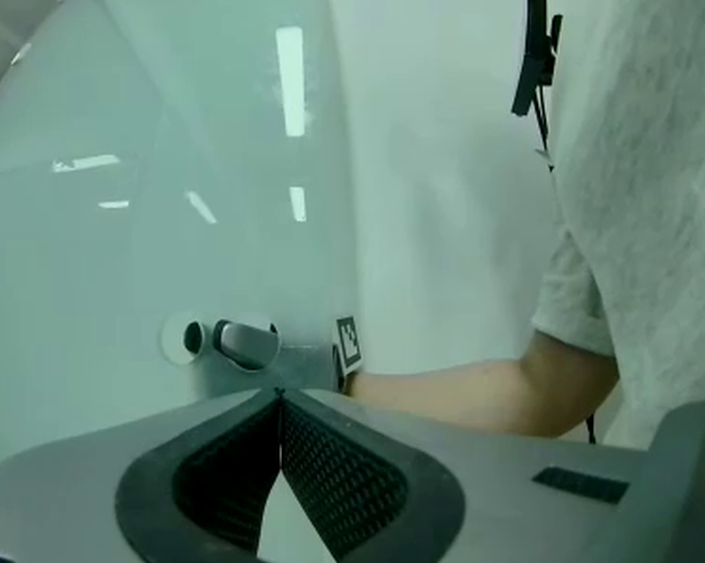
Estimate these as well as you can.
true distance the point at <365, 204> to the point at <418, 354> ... 22.7 cm
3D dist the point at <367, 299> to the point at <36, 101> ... 101.5 cm
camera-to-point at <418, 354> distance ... 39.1 cm
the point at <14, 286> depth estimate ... 32.6 cm
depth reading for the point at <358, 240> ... 42.3 cm
